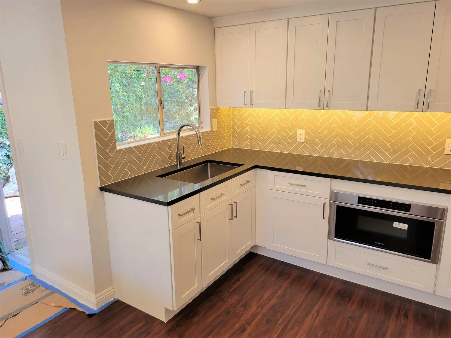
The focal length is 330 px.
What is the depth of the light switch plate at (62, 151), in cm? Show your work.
Opposite edges: (60, 141), (62, 159)
Physical size ≈ 12.3 cm
Apparent size = sqrt((62 - 60)^2 + (159 - 141)^2) = 18 px
Depth = focal length * physical size / apparent size = 330 * 12.3 / 18 = 225.5 cm
